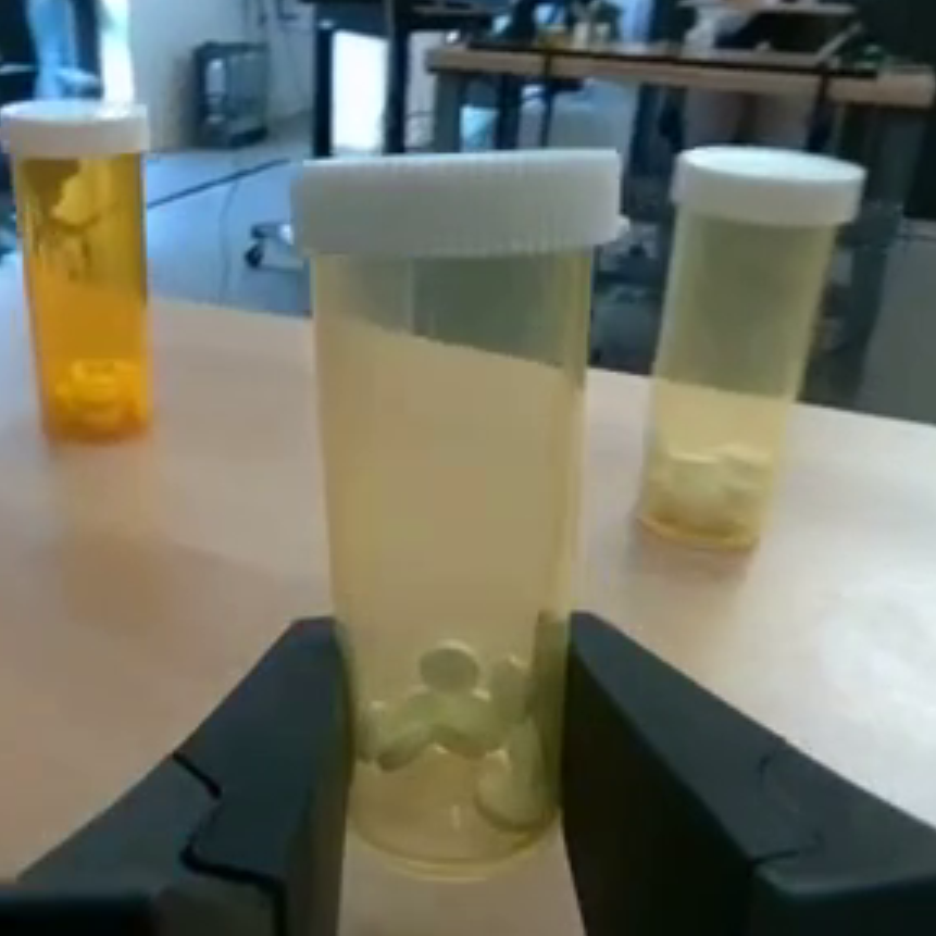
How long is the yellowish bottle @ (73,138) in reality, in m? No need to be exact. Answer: 0.06m.
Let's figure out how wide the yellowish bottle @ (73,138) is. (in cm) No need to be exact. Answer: 2cm.
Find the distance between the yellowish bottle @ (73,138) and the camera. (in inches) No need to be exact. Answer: 7in.
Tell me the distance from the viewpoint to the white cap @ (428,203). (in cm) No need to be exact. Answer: 8cm.
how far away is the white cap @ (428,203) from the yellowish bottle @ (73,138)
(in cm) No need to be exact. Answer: 12cm.
